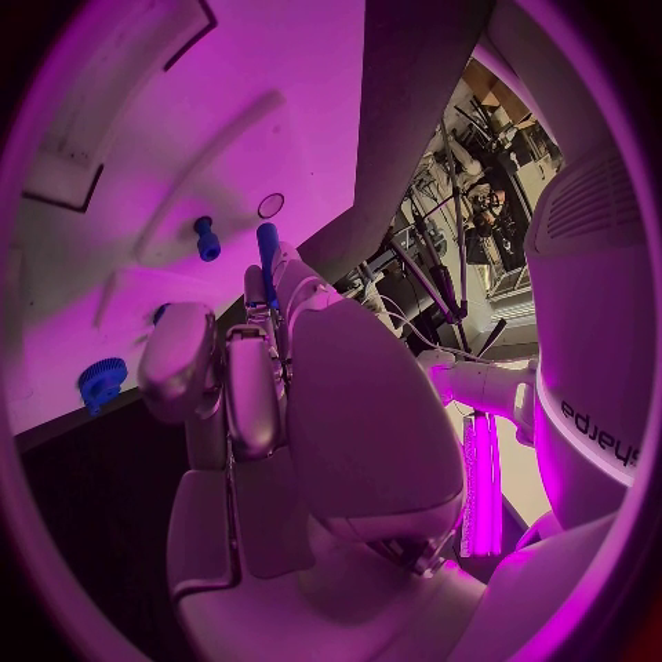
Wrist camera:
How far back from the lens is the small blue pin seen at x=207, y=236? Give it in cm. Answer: 9.2 cm
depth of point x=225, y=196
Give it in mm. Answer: 92 mm
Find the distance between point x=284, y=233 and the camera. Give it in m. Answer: 0.181 m
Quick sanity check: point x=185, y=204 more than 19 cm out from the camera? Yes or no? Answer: no
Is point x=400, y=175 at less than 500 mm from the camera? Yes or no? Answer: yes
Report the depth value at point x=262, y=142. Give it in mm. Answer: 78 mm
